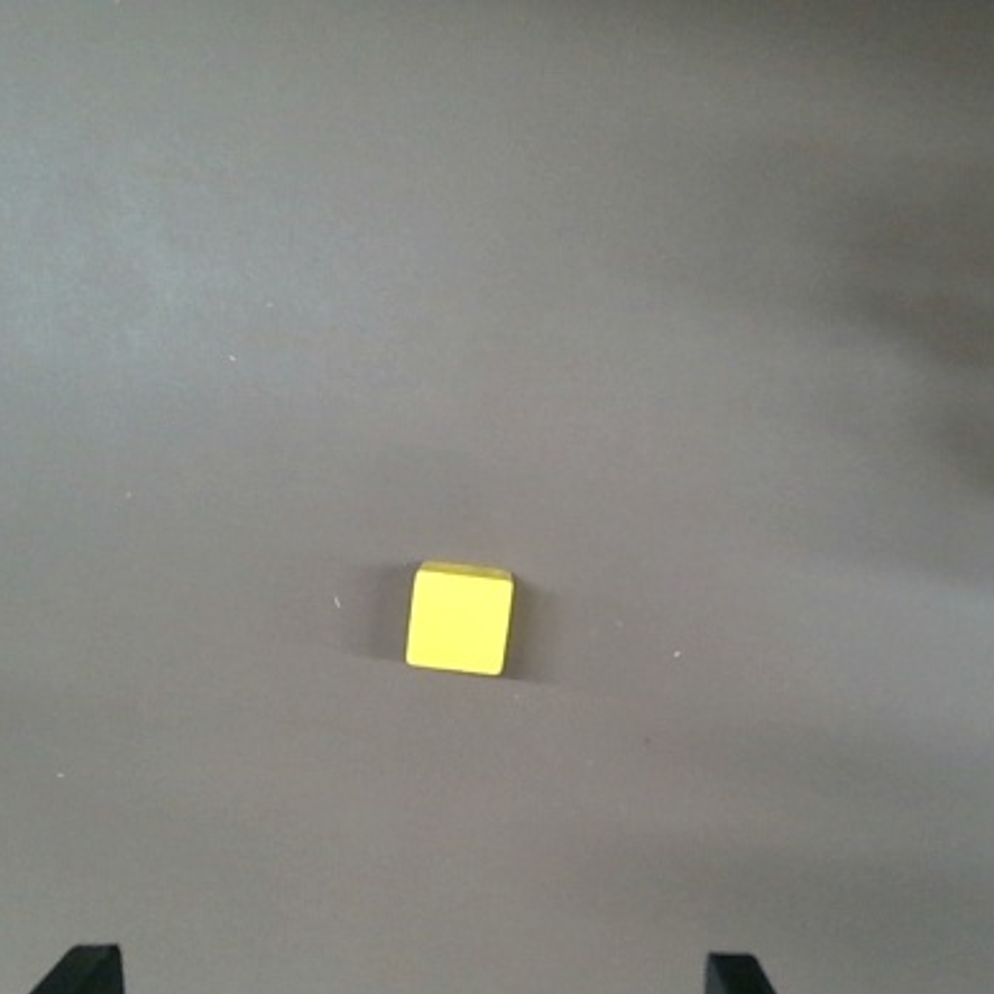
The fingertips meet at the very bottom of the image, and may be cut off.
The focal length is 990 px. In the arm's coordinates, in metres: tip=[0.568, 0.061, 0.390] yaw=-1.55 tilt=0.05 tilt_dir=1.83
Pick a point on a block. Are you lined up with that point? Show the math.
Block: at (461, 619)
Where the gripper would land: (492, 648)
Gap right in the image ≈ -0.016 m
Gap up in the image ≈ 0.015 m
Image right, in the arm's axes = (cos(yaw), sin(yaw)) = (cos(-1.55), sin(-1.55)) = (0.021, -1.000)
Image up, in the arm's axes = (-sin(yaw), cos(yaw)) = (1.000, 0.021)
Move = gap right * image right + gap up * image up = -0.016 * (0.021, -1.000) + 0.015 * (1.000, 0.021) = (0.015, 0.016) m
Target = tip + move = (0.568, 0.061) + (0.015, 0.016) = (0.583, 0.077) m
Distance to move = sqrt(0.015^2 + 0.016^2) = 0.022 m
Lined up (within 0.02 m)? 0.022 >= 0.02, so no
